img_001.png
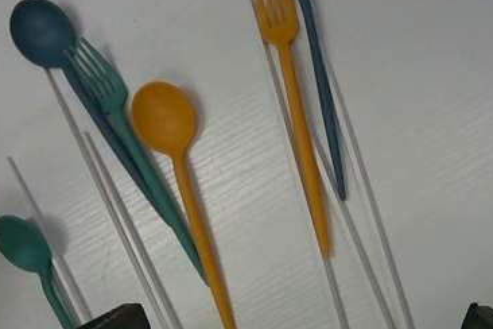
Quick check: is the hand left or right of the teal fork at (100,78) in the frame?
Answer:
Right
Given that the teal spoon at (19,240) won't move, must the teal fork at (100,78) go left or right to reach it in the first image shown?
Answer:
Left
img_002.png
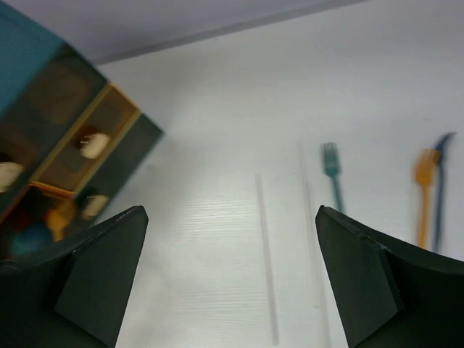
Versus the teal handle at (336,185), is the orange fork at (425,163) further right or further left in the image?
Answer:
Right
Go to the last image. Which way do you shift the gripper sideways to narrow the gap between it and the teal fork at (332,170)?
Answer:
Right
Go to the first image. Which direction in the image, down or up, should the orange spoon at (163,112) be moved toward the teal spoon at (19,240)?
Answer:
Down
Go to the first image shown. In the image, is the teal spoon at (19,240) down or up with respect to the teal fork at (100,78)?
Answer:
Down
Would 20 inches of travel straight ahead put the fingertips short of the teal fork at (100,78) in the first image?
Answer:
No
